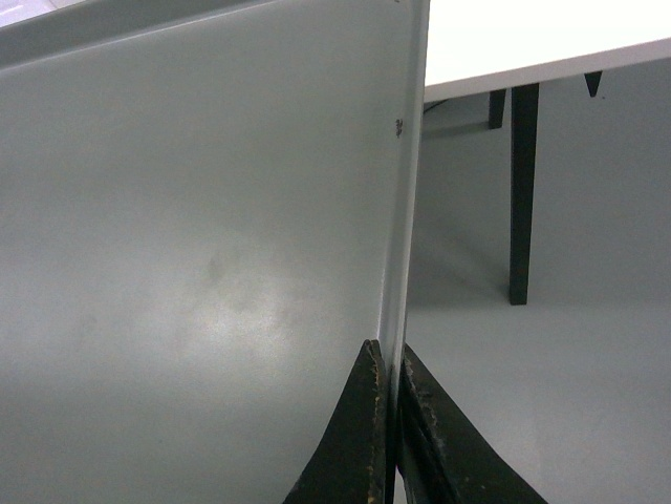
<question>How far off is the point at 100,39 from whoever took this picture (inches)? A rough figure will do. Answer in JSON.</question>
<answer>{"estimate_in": 8}</answer>
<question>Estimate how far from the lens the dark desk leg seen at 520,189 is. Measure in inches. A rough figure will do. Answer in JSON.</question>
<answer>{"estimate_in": 30}</answer>
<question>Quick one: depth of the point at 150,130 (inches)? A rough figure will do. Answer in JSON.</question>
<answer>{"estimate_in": 7}</answer>
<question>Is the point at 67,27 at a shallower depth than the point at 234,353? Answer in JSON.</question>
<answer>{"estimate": false}</answer>
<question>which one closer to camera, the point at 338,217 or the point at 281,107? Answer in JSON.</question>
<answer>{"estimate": "point at 338,217"}</answer>
